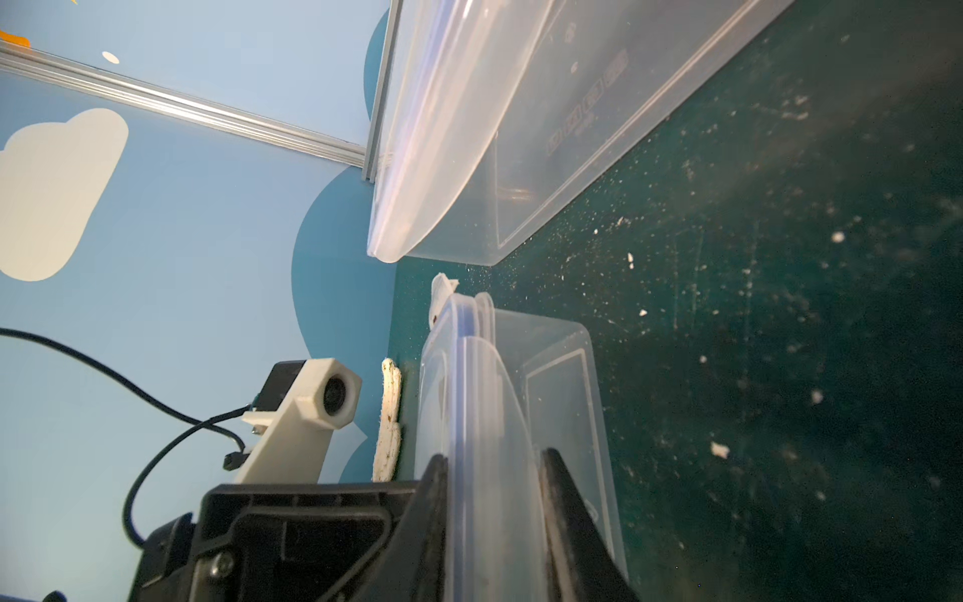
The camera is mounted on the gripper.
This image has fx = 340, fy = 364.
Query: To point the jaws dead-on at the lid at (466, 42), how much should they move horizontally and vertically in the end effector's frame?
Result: 0.5 centimetres left / 10.1 centimetres up
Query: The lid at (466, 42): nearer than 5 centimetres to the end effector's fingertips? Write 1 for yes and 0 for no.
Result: 0
